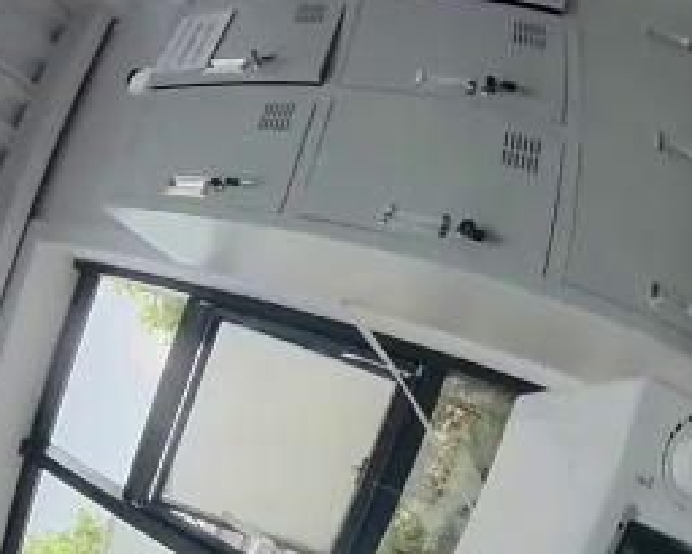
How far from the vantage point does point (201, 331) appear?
148.7 centimetres

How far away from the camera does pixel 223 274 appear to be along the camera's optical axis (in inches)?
48.61

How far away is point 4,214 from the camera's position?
1359 mm

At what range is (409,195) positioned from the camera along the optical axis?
752 millimetres

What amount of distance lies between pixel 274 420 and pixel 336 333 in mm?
439

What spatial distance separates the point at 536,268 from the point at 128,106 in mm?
1629

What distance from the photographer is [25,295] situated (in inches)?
53.85

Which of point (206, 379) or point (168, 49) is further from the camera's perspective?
point (206, 379)

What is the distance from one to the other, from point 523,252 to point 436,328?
0.427 meters

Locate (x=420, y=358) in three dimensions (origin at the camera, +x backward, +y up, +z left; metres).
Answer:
(-1.348, -0.245, -0.238)

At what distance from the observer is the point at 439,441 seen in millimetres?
1346

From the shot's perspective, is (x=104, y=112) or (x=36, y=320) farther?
(x=104, y=112)

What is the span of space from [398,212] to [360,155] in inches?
5.15

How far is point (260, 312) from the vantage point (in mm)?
1443

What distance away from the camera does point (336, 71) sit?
2.823 feet

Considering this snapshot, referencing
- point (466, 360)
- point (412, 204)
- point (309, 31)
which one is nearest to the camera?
point (412, 204)

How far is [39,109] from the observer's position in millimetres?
1536

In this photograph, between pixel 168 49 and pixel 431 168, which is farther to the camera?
pixel 168 49

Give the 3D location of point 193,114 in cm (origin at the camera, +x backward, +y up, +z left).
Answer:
(-88.7, 37.5, 30.9)

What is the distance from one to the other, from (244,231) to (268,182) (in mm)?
105

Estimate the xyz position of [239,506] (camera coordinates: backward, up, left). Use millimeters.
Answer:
(-1399, -887, 365)

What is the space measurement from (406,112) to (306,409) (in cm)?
110.8

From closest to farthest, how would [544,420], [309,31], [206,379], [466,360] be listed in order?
[544,420] < [309,31] < [466,360] < [206,379]
